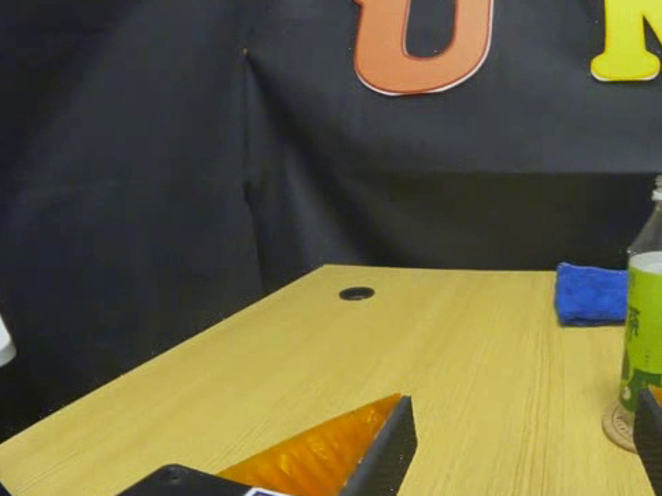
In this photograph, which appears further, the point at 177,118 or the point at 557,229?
the point at 177,118

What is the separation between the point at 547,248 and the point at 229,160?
1.991 feet

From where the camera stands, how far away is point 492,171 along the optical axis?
0.597 meters

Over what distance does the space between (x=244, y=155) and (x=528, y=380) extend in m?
0.703

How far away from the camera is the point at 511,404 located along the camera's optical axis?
12.05 inches

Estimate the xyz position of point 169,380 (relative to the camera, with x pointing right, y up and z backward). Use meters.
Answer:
(-0.185, -0.151, -0.427)

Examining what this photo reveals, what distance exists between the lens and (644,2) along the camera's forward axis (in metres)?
0.416

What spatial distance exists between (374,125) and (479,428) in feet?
1.857

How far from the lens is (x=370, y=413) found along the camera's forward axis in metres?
0.141

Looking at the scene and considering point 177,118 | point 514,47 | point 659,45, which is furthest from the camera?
point 177,118

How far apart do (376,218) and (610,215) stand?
1.246 feet

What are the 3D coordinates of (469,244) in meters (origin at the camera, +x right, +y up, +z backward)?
(0.215, 0.006, -0.658)

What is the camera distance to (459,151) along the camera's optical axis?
62.3cm

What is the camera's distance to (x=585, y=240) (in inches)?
21.70

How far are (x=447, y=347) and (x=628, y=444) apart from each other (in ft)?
0.743

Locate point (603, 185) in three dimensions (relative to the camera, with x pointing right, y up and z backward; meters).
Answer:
(0.369, 0.099, -0.510)

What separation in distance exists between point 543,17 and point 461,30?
0.136 meters

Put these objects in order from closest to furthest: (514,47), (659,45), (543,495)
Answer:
(543,495) → (659,45) → (514,47)

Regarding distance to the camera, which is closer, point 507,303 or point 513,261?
point 507,303

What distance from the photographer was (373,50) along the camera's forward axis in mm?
699

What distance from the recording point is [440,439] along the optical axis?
0.933 ft

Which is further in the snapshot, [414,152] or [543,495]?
[414,152]

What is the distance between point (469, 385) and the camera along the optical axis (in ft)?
1.145
